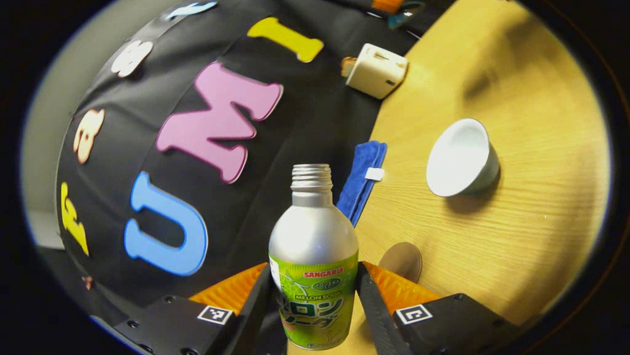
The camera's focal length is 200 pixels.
1. From the camera's point of view, is the surface at 190,259 more than 37 inches away?
no
2. Say the depth of the surface at 454,267. (in inches)
The camera is 5.1 inches from the surface at 454,267.
3. Estimate the distance that separates the surface at 236,135 and the surface at 190,259. (in inches)
Looks like 14.4 inches.
4. What depth does the camera see the surface at 227,310 at (inches)?
It's 2.5 inches away.
5. What's the depth of the surface at 330,268 in this frame (inches)?
3.9 inches, roughly.
6. Give me the depth of the surface at 276,128. (in inches)
I'd say 18.6 inches.
